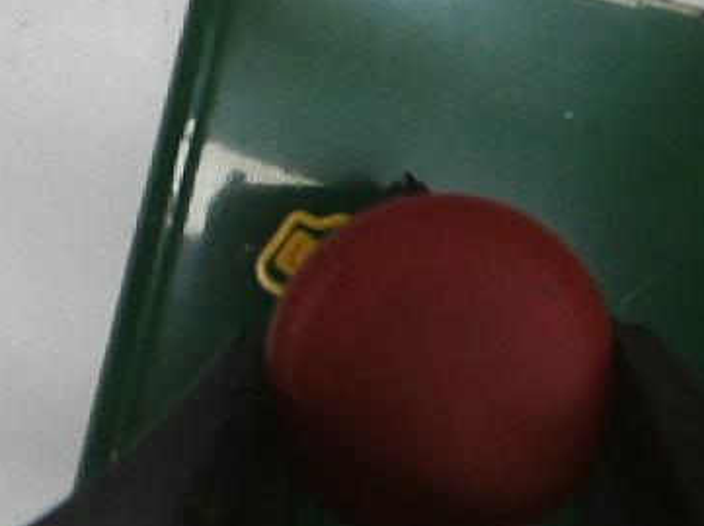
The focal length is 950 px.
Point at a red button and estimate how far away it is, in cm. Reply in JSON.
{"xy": [439, 338], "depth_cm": 10.5}
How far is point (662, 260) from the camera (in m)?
0.211
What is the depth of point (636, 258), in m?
0.210
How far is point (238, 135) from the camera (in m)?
0.201
